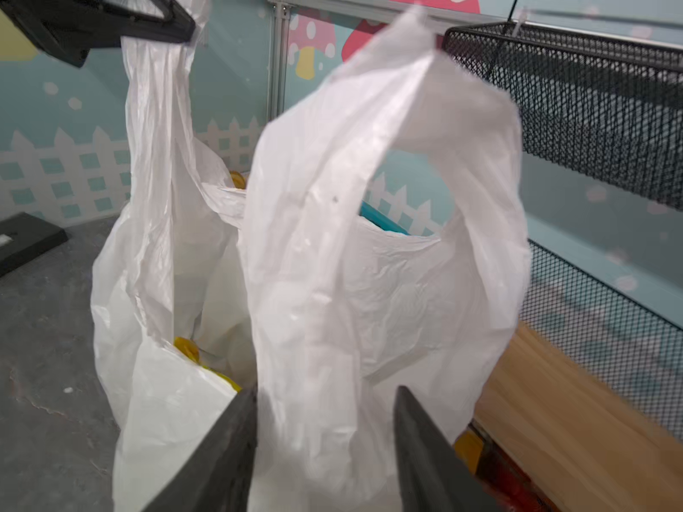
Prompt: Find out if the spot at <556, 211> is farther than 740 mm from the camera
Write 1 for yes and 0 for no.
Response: 0

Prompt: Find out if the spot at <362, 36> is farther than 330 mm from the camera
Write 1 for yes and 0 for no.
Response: 1

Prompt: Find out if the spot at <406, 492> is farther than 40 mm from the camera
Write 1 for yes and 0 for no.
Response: 1

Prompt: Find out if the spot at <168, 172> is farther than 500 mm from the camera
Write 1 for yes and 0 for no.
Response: 0

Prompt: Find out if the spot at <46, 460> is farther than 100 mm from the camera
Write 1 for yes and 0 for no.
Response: 1

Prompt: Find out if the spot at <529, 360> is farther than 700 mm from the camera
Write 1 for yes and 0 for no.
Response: 0

